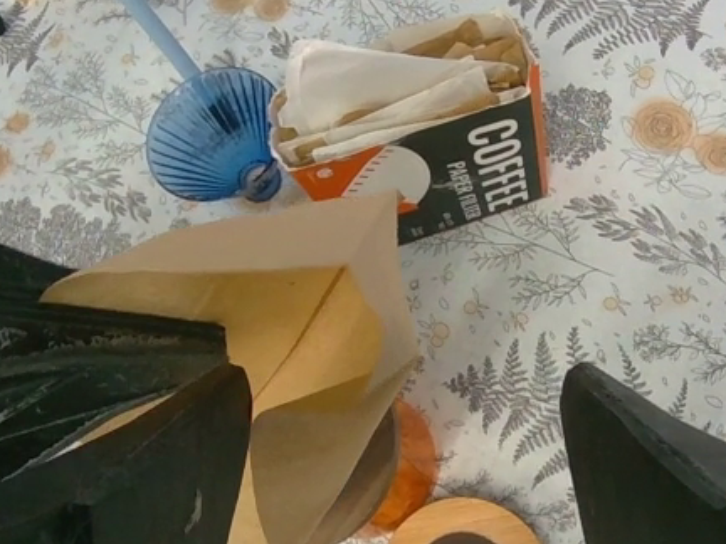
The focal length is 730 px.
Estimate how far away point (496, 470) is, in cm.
44.3
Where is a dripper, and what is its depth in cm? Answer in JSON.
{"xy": [417, 469], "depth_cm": 44.9}
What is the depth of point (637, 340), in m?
0.45
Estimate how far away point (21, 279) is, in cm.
13.9
